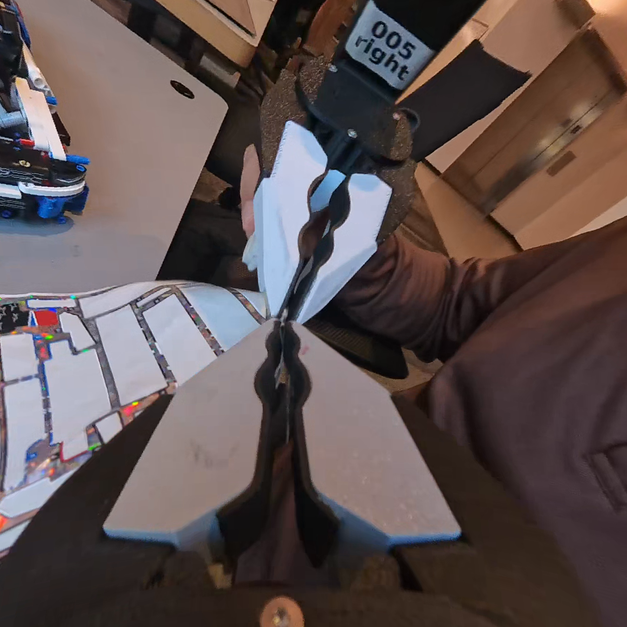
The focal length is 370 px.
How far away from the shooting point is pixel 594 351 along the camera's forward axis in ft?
0.771

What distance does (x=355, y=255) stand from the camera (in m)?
0.180

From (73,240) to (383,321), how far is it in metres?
0.302

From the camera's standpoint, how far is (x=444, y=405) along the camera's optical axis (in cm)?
27.4

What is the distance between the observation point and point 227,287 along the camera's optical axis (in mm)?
333

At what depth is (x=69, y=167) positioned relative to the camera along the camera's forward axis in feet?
0.810

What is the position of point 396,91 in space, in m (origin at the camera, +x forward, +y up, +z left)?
(0.234, 0.122, -0.045)

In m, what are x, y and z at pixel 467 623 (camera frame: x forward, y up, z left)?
(0.046, -0.041, -0.020)

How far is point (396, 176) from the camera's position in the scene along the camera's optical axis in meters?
0.220

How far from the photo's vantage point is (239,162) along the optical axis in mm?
1006

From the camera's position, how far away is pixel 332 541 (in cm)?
6.7

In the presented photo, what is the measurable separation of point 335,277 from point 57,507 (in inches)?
5.31

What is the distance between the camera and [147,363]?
0.232 m

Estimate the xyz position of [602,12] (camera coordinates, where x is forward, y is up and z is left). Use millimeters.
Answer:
(5245, 3500, -3398)
